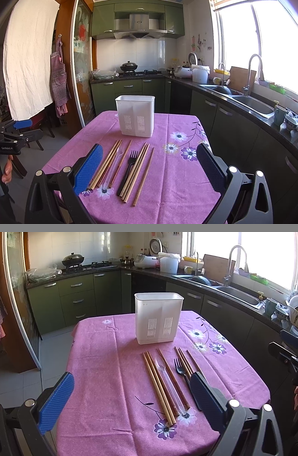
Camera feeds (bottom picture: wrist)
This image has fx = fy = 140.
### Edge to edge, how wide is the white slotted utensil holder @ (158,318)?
roughly 14.0 cm

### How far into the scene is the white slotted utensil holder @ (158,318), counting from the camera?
roughly 41.2 cm

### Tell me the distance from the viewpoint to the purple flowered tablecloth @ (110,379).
roughly 34.0 cm

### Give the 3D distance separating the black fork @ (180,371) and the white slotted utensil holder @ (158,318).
roughly 16.5 cm

